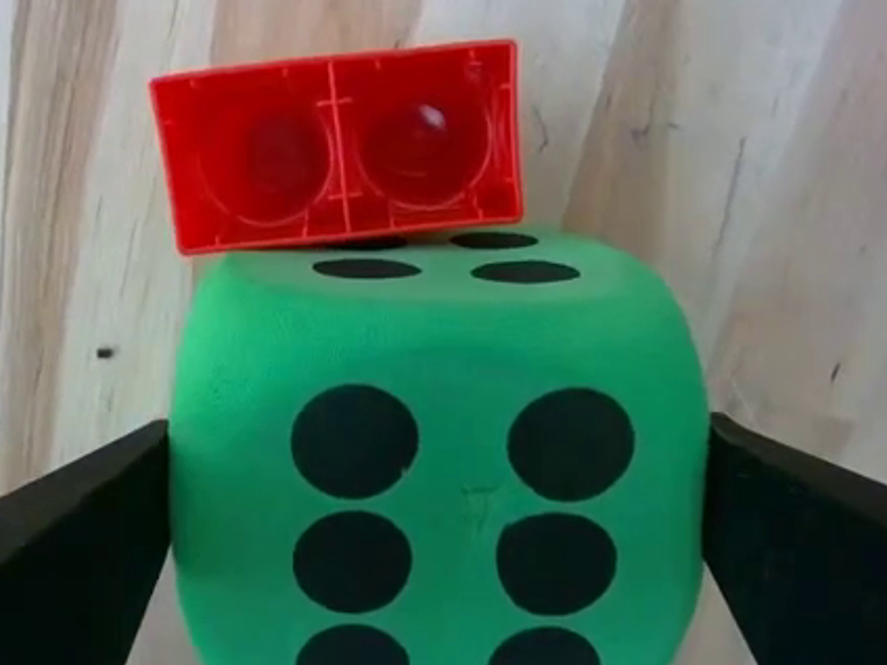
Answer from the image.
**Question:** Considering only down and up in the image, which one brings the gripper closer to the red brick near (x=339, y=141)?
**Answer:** Up.

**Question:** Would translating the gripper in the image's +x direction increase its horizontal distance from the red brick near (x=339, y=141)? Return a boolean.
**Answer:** True

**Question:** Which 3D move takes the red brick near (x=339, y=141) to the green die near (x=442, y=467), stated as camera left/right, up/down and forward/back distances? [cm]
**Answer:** Right 1.4 cm, down 4.9 cm, back 2.8 cm.

